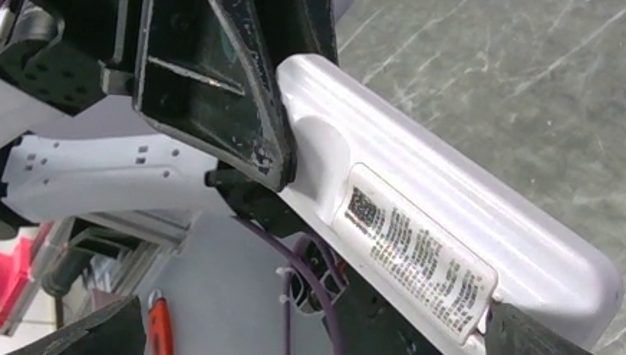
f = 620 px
point (407, 256) distance to camera ... 6.5 in.
point (349, 52) depth (from camera) ... 27.5 in.
point (508, 288) depth estimate ... 5.6 in.
point (5, 89) or point (488, 354) in front ... Point (488, 354).
